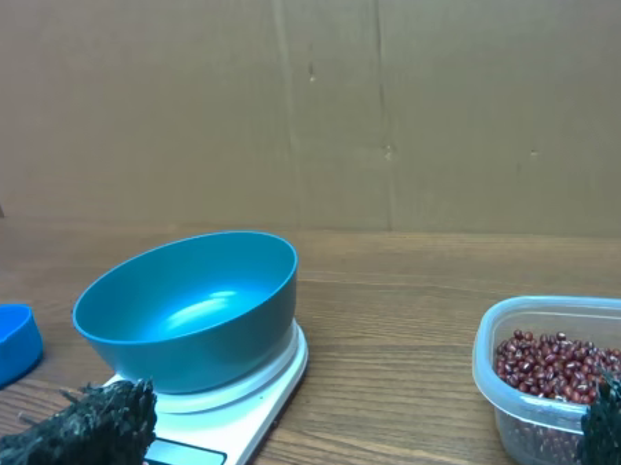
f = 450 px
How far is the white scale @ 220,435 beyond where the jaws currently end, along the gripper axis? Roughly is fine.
15 cm
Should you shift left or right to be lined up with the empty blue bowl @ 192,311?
left
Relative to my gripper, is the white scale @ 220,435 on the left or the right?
left
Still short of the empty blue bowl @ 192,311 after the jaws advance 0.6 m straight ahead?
no
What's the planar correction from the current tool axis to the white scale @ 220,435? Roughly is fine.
11 cm left / 18 cm down
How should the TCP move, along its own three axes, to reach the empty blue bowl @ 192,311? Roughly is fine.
17 cm left / 16 cm down / 28 cm forward
